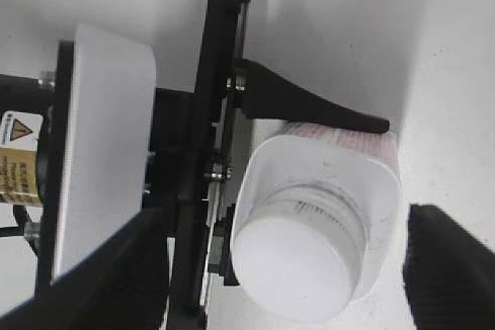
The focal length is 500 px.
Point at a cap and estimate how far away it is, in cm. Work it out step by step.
Location: (300, 265)
Endpoints: (271, 310), (330, 191)
Span in pixels = √((330 - 271)² + (310 - 191)²) = 133 px
Actual span ≈ 4.1 cm
Depth = focal length · actual span / span in pixels = 500 · 4.1 / 133 = 15.4 cm
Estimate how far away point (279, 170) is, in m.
0.169
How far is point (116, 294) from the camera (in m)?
0.089
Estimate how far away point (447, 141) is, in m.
0.252
